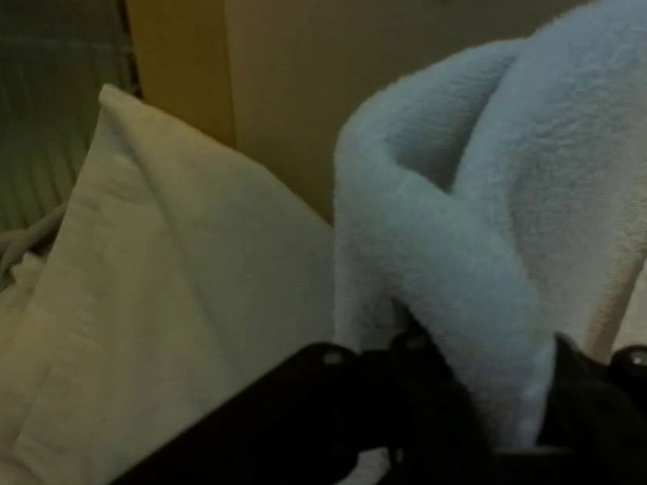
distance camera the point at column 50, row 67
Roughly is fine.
0.30m

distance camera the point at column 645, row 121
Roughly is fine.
0.15m

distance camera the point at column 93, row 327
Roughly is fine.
0.33m

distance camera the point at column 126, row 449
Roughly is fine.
0.33m

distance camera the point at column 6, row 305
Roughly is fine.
0.37m

